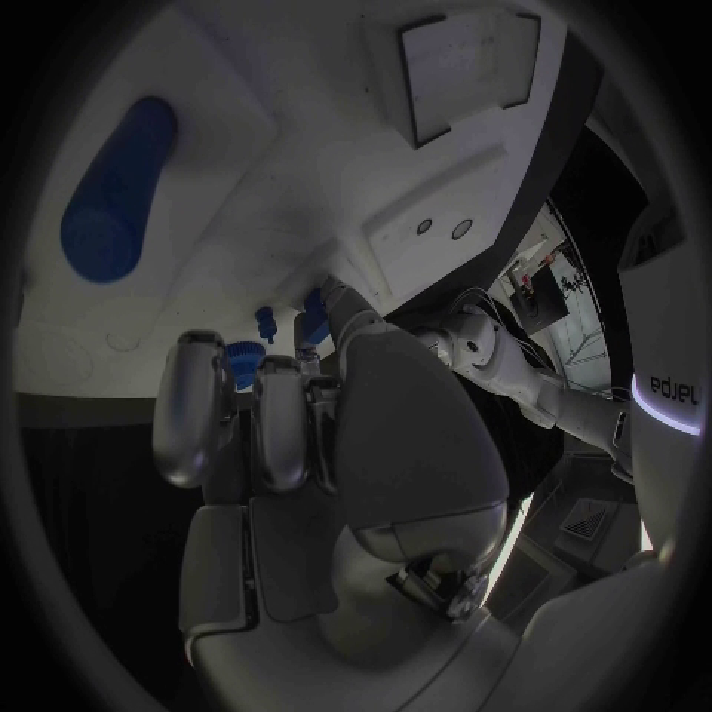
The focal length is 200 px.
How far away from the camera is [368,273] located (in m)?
0.17

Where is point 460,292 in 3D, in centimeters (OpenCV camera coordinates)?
(25.4, -11.5, 41.2)

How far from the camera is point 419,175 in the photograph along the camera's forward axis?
0.11 m

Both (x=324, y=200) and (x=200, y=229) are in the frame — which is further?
(x=324, y=200)

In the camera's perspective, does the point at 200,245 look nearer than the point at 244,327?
Yes

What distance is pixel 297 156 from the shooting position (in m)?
0.07

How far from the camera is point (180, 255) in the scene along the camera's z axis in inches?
2.79

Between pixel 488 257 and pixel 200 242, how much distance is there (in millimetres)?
413

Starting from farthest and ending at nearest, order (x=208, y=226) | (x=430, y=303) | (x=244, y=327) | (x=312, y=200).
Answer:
1. (x=430, y=303)
2. (x=244, y=327)
3. (x=312, y=200)
4. (x=208, y=226)

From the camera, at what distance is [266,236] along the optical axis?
0.323 feet

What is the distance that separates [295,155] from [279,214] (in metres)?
0.03

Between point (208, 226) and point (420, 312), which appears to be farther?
point (420, 312)

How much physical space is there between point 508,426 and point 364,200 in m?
1.41

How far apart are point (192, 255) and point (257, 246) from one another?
1.46 inches

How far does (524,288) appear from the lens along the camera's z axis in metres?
1.17

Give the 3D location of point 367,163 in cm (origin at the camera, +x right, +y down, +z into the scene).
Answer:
(0.9, -8.3, 8.9)

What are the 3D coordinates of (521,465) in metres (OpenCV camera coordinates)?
(1.116, 0.580, 0.942)

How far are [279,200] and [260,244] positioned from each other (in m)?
0.03

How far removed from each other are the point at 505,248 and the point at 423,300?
0.662 ft

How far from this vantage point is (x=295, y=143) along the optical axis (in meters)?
0.06

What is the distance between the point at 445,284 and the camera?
1.058ft

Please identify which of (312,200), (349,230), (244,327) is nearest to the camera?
(312,200)

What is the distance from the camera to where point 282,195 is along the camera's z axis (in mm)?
83
